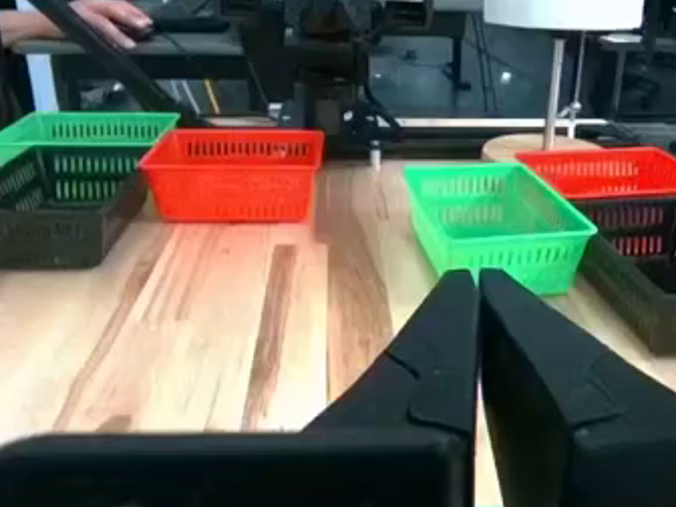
<question>If a crop mistakenly cut the red basket at pixel column 230, row 176 out of the photo, which half was removed, left or right?</question>
<answer>left</answer>
<question>If the red basket at pixel column 230, row 176 were pushed sideways toward the image's middle, would it go right or left?</question>
<answer>right</answer>
